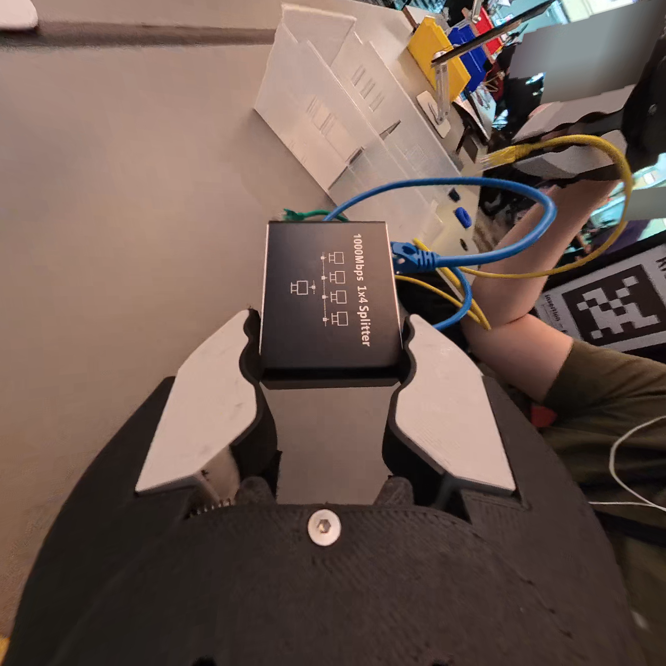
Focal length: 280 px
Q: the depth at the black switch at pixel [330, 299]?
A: 0.127 m
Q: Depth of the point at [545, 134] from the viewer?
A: 0.236 m
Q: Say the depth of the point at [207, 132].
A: 0.293 m
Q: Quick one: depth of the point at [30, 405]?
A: 0.150 m
